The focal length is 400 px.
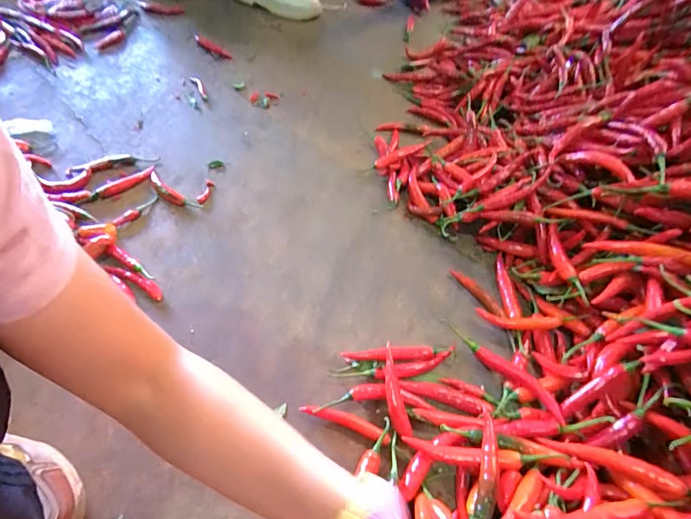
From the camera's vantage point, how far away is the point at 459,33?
3.931 feet

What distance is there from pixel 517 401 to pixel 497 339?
3.97 inches

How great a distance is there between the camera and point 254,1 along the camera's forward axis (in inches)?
44.52

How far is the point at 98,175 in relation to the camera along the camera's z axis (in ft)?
2.296

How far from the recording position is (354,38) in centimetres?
110.7

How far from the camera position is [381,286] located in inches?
24.85

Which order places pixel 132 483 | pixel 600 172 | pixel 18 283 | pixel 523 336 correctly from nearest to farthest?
pixel 18 283 < pixel 132 483 < pixel 523 336 < pixel 600 172

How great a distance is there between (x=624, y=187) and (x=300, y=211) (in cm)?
46.5

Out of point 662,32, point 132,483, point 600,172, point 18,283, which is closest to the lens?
point 18,283

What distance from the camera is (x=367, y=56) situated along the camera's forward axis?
3.659 feet

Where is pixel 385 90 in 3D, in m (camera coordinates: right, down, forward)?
(0.088, -0.392, 0.993)

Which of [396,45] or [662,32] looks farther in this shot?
[396,45]

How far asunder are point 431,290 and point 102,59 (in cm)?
90.5

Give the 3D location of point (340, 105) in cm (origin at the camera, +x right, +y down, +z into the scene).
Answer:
(-1.7, -33.5, 91.3)

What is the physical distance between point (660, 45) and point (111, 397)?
1.106 m

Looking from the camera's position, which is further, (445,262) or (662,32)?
(662,32)

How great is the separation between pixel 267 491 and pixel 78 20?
4.011ft

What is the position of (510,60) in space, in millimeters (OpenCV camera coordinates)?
(359, -439, 981)

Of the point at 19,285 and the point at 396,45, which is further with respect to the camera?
the point at 396,45

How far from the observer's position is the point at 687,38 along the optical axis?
0.883m

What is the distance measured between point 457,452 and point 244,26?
1127 millimetres

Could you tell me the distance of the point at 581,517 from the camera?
1.239 ft

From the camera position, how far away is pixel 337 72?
3.428 ft
